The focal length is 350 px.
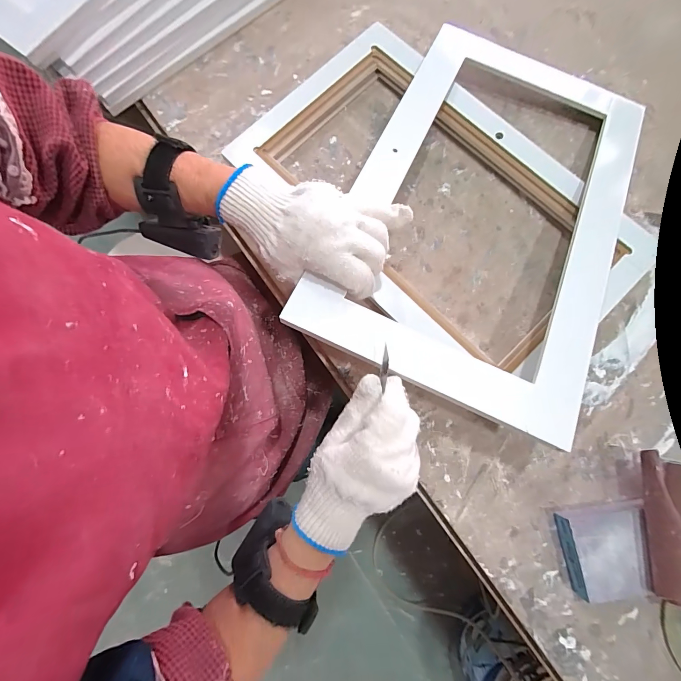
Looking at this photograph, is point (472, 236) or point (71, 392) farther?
point (472, 236)

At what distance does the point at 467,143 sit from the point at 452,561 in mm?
1111

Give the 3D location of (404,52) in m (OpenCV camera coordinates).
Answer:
(0.078, -0.350, 0.425)

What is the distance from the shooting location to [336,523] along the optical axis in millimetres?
267

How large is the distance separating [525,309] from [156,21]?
1.813 ft

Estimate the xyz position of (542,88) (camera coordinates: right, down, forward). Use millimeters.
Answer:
(239, -298, 414)

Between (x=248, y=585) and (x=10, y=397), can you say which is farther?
(x=248, y=585)

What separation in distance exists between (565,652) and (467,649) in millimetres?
784

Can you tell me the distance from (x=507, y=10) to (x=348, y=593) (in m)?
1.34

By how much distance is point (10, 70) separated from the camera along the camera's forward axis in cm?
23.4

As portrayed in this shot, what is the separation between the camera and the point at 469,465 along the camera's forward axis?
35.6 centimetres

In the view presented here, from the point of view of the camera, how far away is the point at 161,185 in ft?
0.92

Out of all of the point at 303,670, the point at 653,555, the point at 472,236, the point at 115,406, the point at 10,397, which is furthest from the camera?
the point at 303,670

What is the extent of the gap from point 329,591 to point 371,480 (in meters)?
1.05

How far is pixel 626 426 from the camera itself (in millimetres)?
358

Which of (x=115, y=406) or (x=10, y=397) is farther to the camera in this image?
(x=115, y=406)

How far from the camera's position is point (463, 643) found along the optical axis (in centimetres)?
93.1

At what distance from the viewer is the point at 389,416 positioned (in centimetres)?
25.0

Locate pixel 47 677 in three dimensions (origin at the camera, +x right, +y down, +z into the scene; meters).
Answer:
(-0.108, 0.124, 0.129)

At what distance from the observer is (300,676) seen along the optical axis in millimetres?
1016

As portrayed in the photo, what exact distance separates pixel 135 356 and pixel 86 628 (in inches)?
4.84

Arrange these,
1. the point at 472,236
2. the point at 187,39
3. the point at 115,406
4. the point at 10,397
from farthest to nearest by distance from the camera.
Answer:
the point at 187,39, the point at 472,236, the point at 115,406, the point at 10,397

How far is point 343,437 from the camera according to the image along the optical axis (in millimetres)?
268
